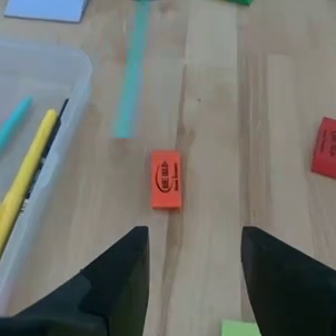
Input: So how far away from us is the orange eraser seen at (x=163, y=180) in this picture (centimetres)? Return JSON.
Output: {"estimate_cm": 24.3}
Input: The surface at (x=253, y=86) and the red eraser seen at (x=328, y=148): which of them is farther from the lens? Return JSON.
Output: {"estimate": "surface at (x=253, y=86)"}
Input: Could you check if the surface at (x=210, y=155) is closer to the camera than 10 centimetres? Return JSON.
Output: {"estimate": false}
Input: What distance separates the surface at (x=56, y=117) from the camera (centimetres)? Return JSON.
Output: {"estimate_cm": 27.1}
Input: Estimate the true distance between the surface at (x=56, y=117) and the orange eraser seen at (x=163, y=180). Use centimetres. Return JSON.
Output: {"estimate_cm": 9.8}
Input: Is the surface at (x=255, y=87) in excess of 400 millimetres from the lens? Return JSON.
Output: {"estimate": false}
